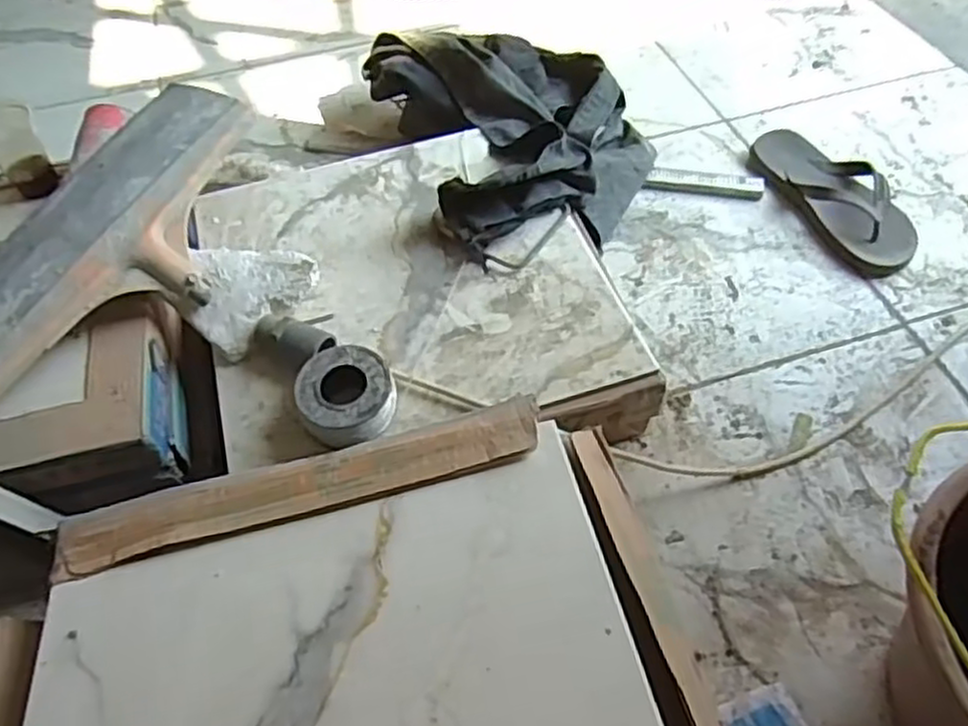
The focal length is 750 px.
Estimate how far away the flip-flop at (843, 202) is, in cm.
97.5
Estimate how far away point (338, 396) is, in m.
0.647
